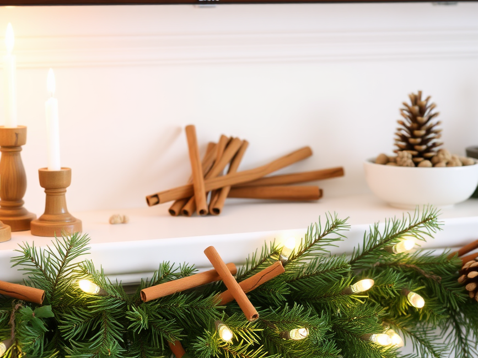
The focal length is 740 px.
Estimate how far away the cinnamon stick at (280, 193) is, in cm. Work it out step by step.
Endpoints: (228, 193), (323, 192)
Real size ≈ 14.2 cm
Size in pixels = √((323 − 228)² + (193 − 192)²) = 95 px
Depth = focal length × real size / size in pixels = 740 × 14.2 / 95 = 110.6 cm
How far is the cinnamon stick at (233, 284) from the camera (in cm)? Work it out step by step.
Endpoints: (206, 247), (254, 320)
Real size ≈ 9.9 cm
Size in pixels = √((254 − 206)² + (320 − 247)²) = 87 px
Depth = focal length × real size / size in pixels = 740 × 9.9 / 87 = 84.2 cm
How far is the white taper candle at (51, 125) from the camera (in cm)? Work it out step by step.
Endpoints: (49, 69), (54, 170)
Real size ≈ 12.6 cm
Size in pixels = √((54 − 49)² + (170 − 69)²) = 101 px
Depth = focal length × real size / size in pixels = 740 × 12.6 / 101 = 92.3 cm
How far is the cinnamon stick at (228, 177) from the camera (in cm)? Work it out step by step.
Endpoints: (147, 204), (312, 152)
Real size ≈ 25.3 cm
Size in pixels = √((312 − 147)² + (204 − 152)²) = 173 px
Depth = focal length × real size / size in pixels = 740 × 25.3 / 173 = 108.2 cm
